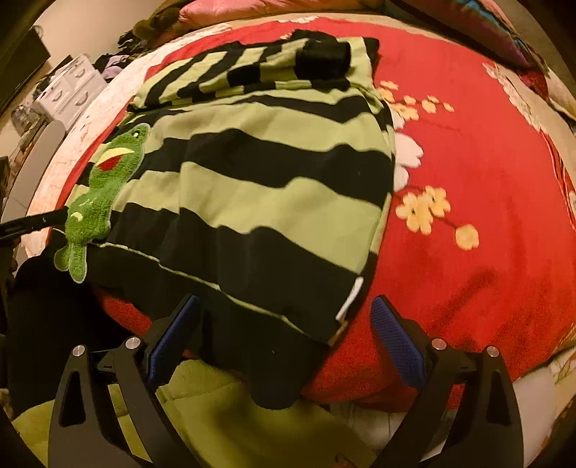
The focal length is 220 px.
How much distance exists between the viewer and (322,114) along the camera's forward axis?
0.17 m

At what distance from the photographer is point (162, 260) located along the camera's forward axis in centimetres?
14.1

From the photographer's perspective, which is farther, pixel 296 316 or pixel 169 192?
pixel 169 192

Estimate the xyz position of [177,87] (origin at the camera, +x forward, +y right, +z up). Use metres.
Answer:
(0.251, -0.167, 0.230)

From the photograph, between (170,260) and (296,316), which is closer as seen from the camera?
(296,316)

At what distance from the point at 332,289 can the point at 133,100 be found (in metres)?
0.43

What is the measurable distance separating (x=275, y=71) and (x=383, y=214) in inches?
8.62

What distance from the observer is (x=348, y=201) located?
13.0cm

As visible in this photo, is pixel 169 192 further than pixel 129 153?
No

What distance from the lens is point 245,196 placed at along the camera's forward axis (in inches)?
5.76

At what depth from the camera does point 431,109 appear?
17.8 centimetres

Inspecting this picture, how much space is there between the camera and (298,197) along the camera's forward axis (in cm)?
13.5

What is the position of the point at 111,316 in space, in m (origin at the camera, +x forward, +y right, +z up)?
(0.155, -0.170, -0.077)

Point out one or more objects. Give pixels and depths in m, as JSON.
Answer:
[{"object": "red flowered blanket", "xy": [468, 172], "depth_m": 0.138}]

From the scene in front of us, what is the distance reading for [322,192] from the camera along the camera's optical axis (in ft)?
0.44

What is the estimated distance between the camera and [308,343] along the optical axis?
0.10 m

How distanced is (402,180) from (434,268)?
6.8 cm
